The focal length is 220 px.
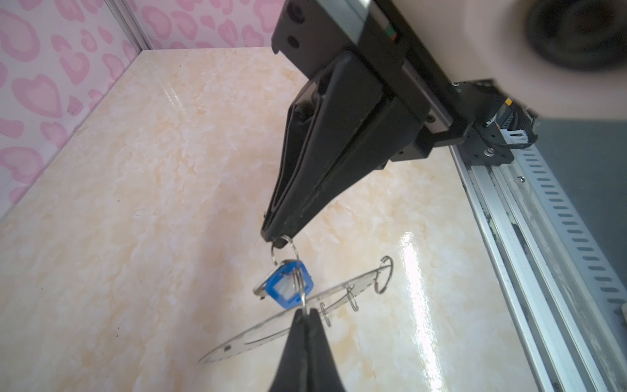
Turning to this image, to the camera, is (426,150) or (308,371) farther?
(426,150)

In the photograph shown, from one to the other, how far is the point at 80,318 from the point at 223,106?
38.0 centimetres

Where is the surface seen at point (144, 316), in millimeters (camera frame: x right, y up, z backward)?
(-194, -135, -262)

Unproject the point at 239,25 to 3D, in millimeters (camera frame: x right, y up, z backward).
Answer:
(-180, 424, -587)

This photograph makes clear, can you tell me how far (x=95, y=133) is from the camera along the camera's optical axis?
1.421 feet

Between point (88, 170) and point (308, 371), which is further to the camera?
point (88, 170)

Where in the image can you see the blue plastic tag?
(286,286)

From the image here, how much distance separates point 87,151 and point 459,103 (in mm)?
572

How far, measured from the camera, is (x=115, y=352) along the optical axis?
24.5 cm

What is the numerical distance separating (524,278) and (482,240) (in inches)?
2.17

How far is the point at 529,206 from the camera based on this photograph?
30.7cm

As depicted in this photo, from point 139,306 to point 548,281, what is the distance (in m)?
0.49

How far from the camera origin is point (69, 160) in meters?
0.40

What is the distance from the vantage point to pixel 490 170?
344 millimetres

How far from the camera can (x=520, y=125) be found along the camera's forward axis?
14.65 inches

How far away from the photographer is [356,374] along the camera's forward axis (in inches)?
8.84

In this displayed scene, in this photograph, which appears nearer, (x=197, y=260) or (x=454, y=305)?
(x=454, y=305)

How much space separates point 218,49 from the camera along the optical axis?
57.5 cm
